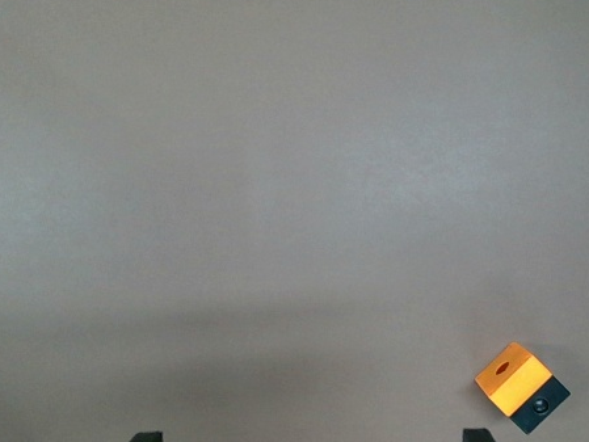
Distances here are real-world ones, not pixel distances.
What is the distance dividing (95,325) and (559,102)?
0.66 metres

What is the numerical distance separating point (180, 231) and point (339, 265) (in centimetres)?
20.9

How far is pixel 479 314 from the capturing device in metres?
0.62

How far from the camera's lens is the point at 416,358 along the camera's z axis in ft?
2.08

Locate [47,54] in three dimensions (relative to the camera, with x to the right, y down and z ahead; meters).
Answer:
(-0.310, -0.210, 0.689)

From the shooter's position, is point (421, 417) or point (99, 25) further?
point (99, 25)

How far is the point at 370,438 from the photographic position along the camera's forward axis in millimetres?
641

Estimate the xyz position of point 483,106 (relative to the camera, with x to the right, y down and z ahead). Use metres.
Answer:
(0.236, -0.143, 0.623)

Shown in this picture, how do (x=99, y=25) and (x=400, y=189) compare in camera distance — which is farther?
(x=99, y=25)

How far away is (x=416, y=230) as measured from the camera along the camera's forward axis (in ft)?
2.08

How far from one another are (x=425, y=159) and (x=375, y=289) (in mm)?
176

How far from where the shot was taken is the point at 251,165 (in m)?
0.66

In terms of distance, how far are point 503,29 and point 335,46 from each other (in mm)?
209

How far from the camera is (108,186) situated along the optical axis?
0.68 metres

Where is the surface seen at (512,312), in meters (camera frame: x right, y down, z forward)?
(0.278, 0.117, 0.619)

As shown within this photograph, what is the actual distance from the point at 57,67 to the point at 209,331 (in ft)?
1.27

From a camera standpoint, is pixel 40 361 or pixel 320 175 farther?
pixel 40 361

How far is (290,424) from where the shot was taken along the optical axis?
2.145ft

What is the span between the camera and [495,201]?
24.48 inches

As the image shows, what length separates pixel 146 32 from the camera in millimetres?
674

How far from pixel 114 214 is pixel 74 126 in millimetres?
123
